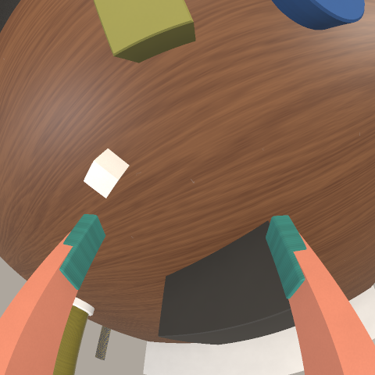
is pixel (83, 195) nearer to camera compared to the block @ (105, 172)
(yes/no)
No
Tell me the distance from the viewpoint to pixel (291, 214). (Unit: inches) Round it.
About 4 inches
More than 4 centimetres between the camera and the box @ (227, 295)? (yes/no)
Yes
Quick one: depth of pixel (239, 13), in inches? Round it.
About 2 inches
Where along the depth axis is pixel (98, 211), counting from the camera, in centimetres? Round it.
About 12 centimetres
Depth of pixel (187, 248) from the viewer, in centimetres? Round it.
About 14 centimetres
